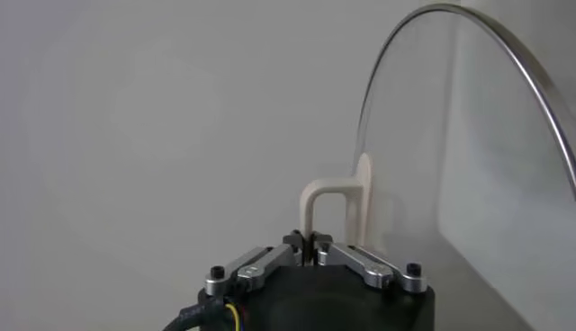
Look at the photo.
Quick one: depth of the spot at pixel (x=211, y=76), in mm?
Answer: About 509 millimetres.
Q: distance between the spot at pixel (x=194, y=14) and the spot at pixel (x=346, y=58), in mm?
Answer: About 261 millimetres.
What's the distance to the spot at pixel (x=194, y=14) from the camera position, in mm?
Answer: About 486 millimetres.
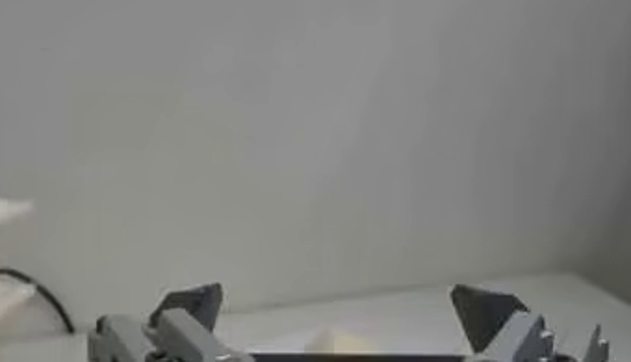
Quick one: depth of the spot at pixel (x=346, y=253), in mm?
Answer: About 757 millimetres.
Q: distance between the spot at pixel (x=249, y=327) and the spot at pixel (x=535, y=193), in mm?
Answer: About 396 millimetres.
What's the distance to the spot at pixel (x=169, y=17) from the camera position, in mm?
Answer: About 671 millimetres.
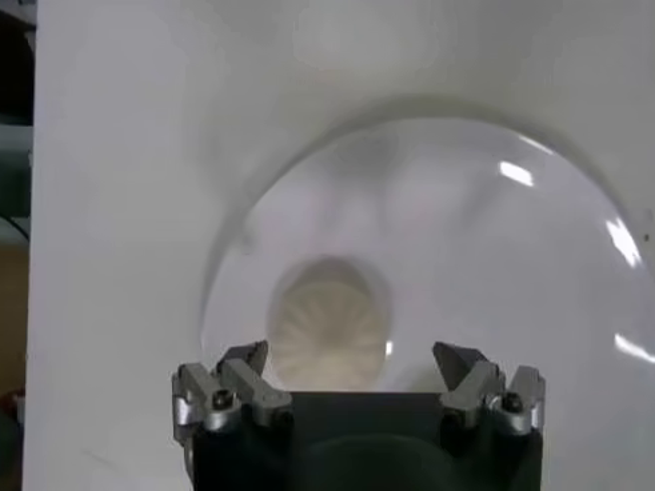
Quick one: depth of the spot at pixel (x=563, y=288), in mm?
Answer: About 314 millimetres.
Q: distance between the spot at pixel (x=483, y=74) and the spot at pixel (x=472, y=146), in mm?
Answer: About 62 millimetres.
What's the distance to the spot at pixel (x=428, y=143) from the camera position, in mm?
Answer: About 298 millimetres.
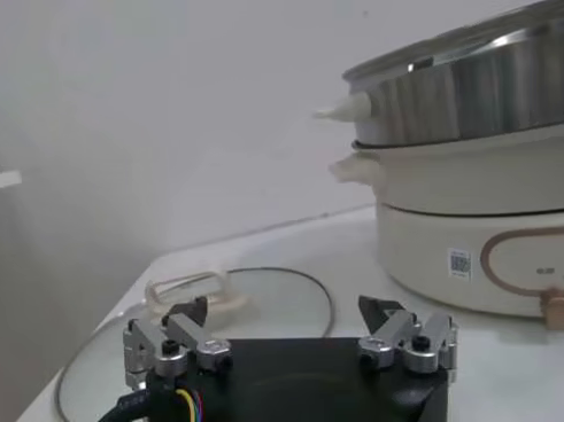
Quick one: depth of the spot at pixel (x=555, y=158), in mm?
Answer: About 246 millimetres.
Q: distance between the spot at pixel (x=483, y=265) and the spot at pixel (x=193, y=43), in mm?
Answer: About 559 millimetres.
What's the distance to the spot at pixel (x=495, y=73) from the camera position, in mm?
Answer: About 245 millimetres.
